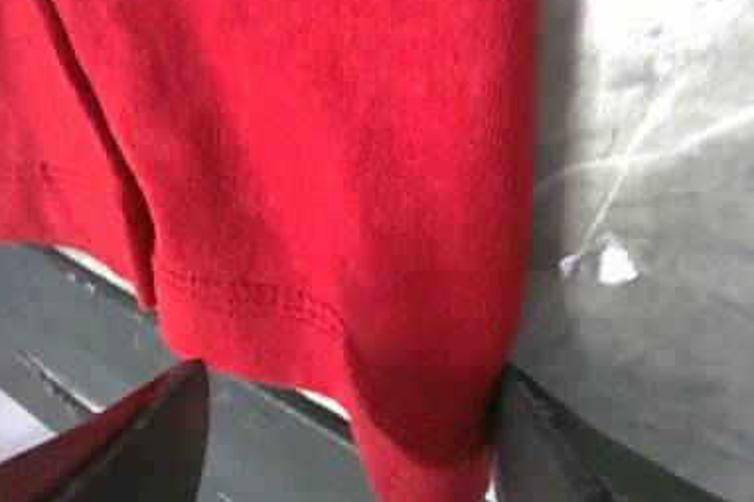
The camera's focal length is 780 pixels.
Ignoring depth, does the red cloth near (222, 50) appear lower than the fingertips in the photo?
No.
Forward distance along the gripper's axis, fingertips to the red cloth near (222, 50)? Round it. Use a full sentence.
The gripper's remaining advance to be level with the red cloth near (222, 50) is 0.04 m.
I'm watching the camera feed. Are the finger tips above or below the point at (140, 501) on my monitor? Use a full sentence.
The finger tips appear above the point at (140, 501) in the photo.
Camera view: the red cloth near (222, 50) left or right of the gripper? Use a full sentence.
To bring the tool in line with the red cloth near (222, 50), nudge it left.
